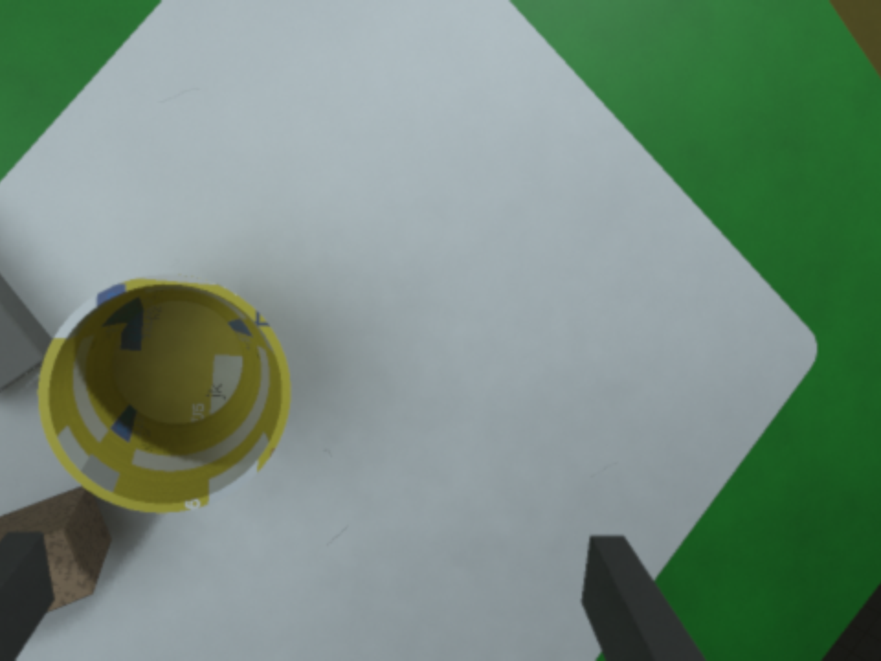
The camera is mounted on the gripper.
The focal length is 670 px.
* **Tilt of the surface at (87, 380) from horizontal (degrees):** 81
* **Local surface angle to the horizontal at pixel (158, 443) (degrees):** 79
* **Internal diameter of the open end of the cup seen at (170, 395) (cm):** 6.6
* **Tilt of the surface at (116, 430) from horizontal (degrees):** 80
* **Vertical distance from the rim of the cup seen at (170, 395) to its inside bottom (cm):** 6.7
